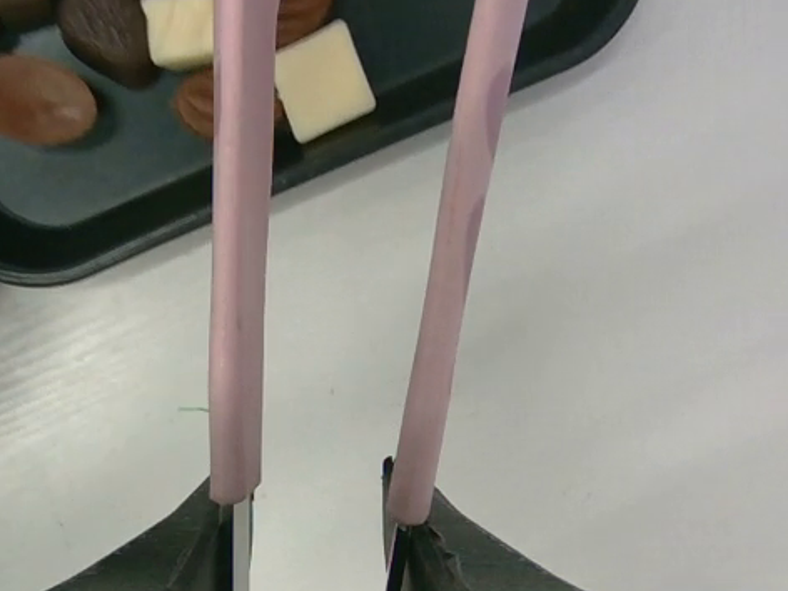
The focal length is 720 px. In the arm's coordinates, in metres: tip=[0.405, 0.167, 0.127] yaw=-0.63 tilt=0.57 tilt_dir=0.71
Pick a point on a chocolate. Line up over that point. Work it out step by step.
Chocolate: pixel (29, 97)
Going straight down, the gripper lands at: (270, 326)
Error right in the image ≈ -0.071 m
Error up in the image ≈ 0.077 m
Image right, in the arm's axes = (cos(yaw), sin(yaw)) = (cos(-0.63), sin(-0.63)) = (0.808, -0.589)
Image up, in the arm's axes = (-sin(yaw), cos(yaw)) = (0.589, 0.808)
Move = error right * image right + error up * image up = -0.071 * (0.808, -0.589) + 0.077 * (0.589, 0.808) = (-0.012, 0.104) m
Goal = tip + move = (0.405, 0.167) + (-0.012, 0.104) = (0.393, 0.271) m
Distance to move = sqrt((-0.012)^2 + 0.104^2) = 0.105 m
Already lined up (within 0.02 m)? 0.105 >= 0.02, so no
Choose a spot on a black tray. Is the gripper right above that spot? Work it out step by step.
Black tray: pixel (44, 211)
Going straight down, the gripper lands at: (270, 326)
Error right in the image ≈ -0.074 m
Error up in the image ≈ 0.042 m
Image right, in the arm's axes = (cos(yaw), sin(yaw)) = (cos(-0.63), sin(-0.63)) = (0.808, -0.589)
Image up, in the arm's axes = (-sin(yaw), cos(yaw)) = (0.589, 0.808)
Move = error right * image right + error up * image up = -0.074 * (0.808, -0.589) + 0.042 * (0.589, 0.808) = (-0.035, 0.078) m
Goal = tip + move = (0.405, 0.167) + (-0.035, 0.078) = (0.370, 0.245) m
Distance to move = sqrt((-0.035)^2 + 0.078^2) = 0.085 m
Lined up (within 0.02 m)? 0.085 >= 0.02, so no
